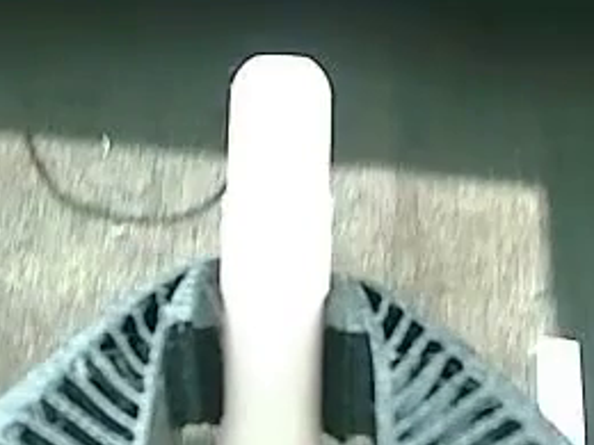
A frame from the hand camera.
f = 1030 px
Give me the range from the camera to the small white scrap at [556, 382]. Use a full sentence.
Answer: The small white scrap at [556, 382] lies at roughly 40.3 centimetres from the camera.
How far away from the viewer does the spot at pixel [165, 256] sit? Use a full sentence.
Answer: The depth at the spot at pixel [165, 256] is 41.1 centimetres.
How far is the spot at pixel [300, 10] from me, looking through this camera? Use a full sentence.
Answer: The spot at pixel [300, 10] appears at a camera distance of 47.2 centimetres.
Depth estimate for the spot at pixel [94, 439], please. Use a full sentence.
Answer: The depth of the spot at pixel [94, 439] is 10.3 centimetres.
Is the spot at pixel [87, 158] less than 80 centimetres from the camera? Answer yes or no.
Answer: yes
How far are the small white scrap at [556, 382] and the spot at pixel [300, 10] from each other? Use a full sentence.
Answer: From the small white scrap at [556, 382] to the spot at pixel [300, 10] it is 20.1 centimetres.
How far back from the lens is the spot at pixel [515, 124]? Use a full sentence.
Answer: The range from the camera to the spot at pixel [515, 124] is 45.3 centimetres.
